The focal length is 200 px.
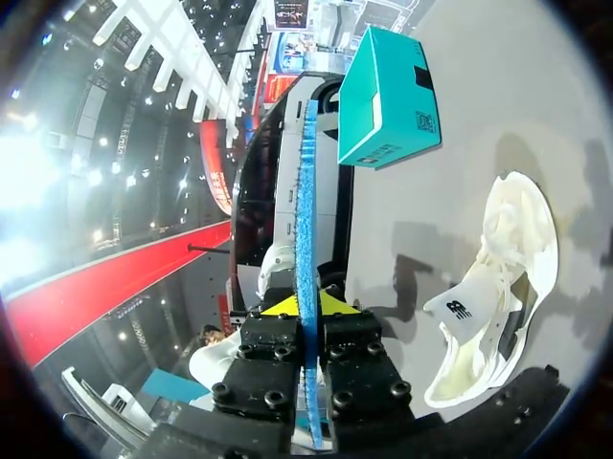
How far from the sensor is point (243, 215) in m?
2.60

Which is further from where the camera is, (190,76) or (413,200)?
(190,76)

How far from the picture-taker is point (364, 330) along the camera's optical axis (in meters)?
0.07

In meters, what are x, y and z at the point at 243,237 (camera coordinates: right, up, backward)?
(-0.903, -0.235, -2.626)

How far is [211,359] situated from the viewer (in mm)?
378

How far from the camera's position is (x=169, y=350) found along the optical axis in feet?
13.26

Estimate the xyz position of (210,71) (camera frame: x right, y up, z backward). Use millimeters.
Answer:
(-3208, 4753, -4576)

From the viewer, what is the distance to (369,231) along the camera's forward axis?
73.5 centimetres

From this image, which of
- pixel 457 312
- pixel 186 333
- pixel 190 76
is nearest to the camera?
pixel 457 312

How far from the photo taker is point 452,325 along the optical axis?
0.359 ft

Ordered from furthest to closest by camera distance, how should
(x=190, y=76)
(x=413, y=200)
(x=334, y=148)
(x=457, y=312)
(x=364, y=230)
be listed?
(x=190, y=76)
(x=334, y=148)
(x=364, y=230)
(x=413, y=200)
(x=457, y=312)

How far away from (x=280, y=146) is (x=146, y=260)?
436.3cm

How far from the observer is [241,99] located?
5.01 meters

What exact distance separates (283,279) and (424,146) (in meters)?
0.38

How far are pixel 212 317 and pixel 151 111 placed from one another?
618.4cm

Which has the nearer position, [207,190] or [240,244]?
[240,244]

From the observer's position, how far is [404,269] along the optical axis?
466mm

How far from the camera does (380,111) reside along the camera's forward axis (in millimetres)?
307

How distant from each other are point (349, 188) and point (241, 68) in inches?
222.49

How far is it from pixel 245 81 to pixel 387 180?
643.2cm

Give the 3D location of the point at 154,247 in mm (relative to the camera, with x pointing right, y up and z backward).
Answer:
(-3992, -693, -4038)

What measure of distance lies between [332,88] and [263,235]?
2310mm

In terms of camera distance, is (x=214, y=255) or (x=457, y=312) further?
(x=214, y=255)
